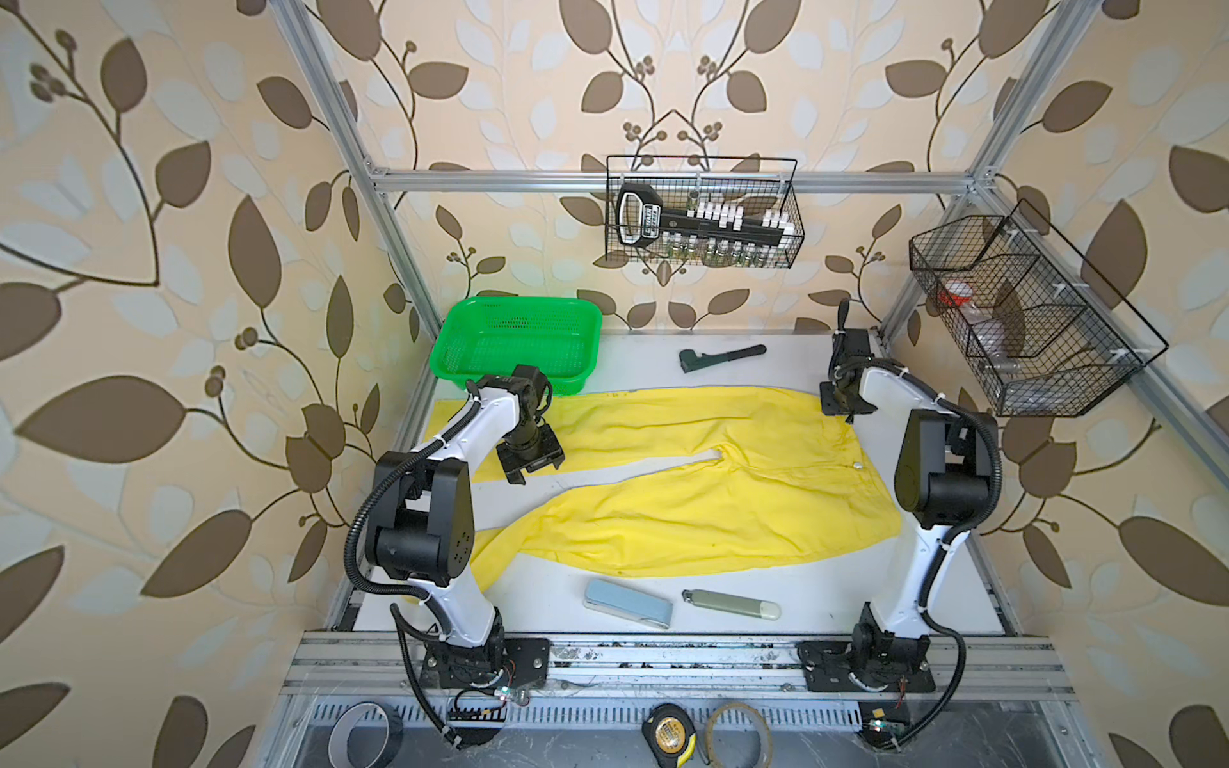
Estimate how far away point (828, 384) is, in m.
0.949
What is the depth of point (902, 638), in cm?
64.5
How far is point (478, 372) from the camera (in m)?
1.151
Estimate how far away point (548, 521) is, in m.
0.903
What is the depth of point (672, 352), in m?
1.228
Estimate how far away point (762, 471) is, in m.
0.968
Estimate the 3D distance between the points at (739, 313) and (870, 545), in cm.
61.4
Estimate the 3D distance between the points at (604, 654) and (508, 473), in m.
0.335
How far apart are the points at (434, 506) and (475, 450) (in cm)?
9.3
